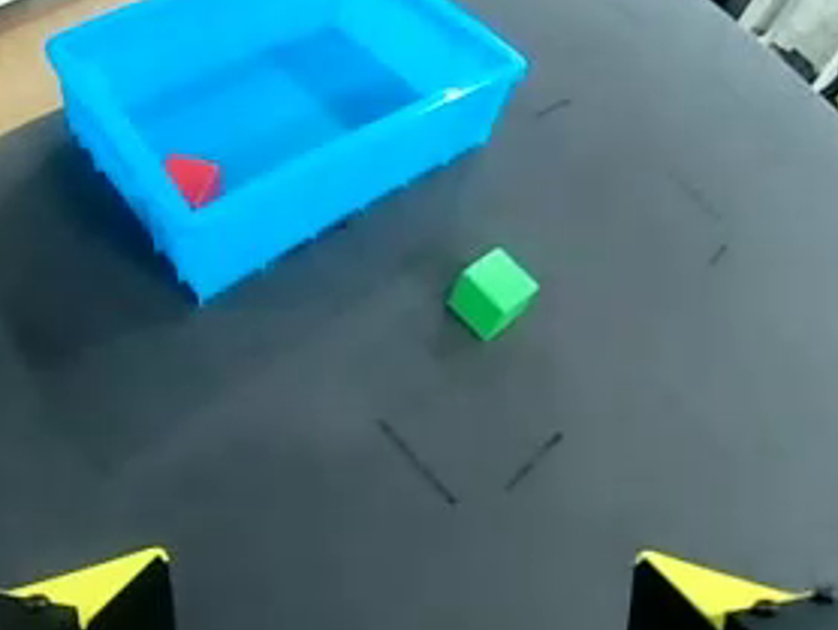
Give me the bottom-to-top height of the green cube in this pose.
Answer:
It stands 2.9 centimetres high.
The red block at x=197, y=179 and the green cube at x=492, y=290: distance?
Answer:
Approximately 15.6 centimetres.
